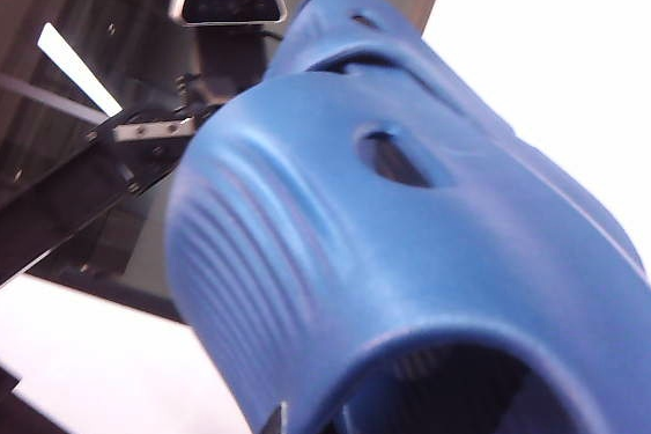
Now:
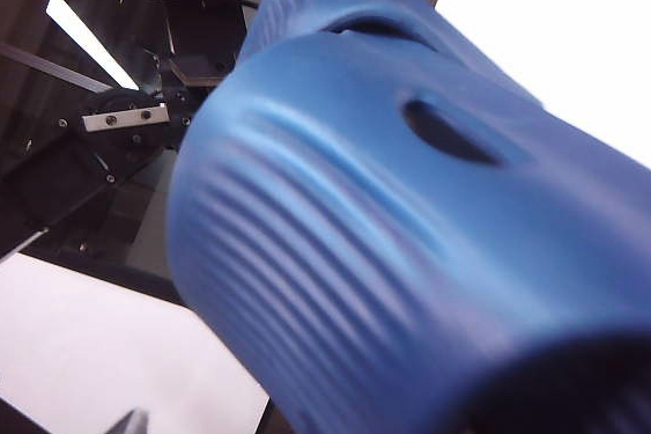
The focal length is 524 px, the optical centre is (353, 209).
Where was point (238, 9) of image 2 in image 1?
[261, 39]
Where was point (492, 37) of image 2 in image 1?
[479, 63]
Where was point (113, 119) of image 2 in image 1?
[143, 131]
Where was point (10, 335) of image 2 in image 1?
[13, 355]
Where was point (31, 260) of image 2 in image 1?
[35, 281]
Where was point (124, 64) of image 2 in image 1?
[114, 92]
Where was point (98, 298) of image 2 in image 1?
[100, 317]
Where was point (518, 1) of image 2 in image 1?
[502, 30]
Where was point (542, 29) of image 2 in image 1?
[525, 55]
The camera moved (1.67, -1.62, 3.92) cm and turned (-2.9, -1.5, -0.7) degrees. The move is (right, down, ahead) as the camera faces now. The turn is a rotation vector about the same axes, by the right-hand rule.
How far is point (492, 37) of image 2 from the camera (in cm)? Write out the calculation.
Same point in image 1: (479, 63)
Lens distortion: small
With the camera's turn undone = (479, 63) rotated by (2.9, 1.5, 0.7) degrees = (498, 35)
Disparity in x = 498 - 492 = 6 px, too small to triangulate
Estimated depth ~ 54.1 cm
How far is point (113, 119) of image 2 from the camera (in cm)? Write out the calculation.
Same point in image 1: (143, 131)
Lens distortion: small
With the camera's turn undone = (143, 131) rotated by (2.9, 1.5, 0.7) degrees = (158, 102)
Disparity in x = 158 - 113 = 45 px
Pixels from centre = 158 - 353 = -195 px
Depth = (focal length * move right - pixels from centre * move ahead) / disparity = (524 * 1.67 - (-195) * 3.92) / 45 = (875.08 - (-764.4)) / 45 = 1639.48 / 45 = 36.4 cm
